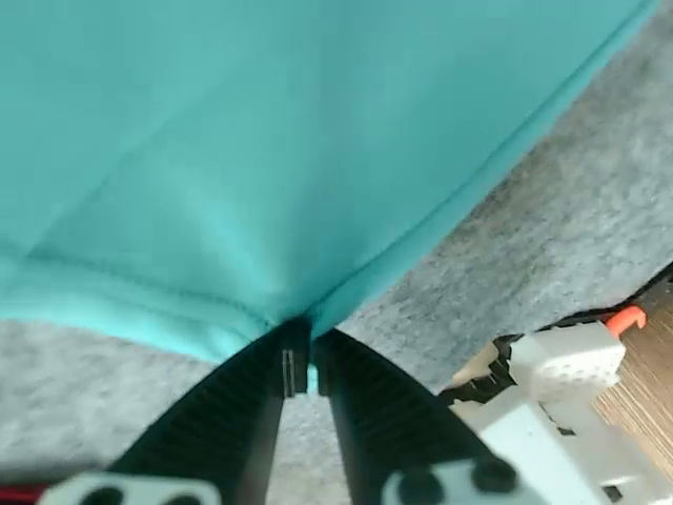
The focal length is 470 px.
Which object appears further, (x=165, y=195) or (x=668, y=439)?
(x=668, y=439)

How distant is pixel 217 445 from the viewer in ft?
0.28

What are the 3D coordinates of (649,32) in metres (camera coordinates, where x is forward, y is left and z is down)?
(0.115, -0.077, -0.054)

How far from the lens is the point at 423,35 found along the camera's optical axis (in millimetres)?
94

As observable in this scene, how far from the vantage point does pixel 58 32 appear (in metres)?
0.07

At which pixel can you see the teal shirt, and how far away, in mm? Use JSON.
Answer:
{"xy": [263, 159], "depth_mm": 96}

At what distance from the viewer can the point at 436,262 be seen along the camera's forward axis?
5.78 inches

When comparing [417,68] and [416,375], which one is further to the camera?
[416,375]

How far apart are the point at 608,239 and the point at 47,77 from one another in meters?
0.18

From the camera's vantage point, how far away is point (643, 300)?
8.80 inches

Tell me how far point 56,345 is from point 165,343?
26 millimetres

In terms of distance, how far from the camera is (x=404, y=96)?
0.10 m

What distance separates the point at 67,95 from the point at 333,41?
0.05m

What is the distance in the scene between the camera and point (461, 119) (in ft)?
0.37

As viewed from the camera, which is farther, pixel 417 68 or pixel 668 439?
pixel 668 439

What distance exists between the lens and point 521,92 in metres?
0.11

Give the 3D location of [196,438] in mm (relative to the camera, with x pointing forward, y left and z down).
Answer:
(88, 25, 34)

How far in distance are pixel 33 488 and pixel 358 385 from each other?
0.372ft
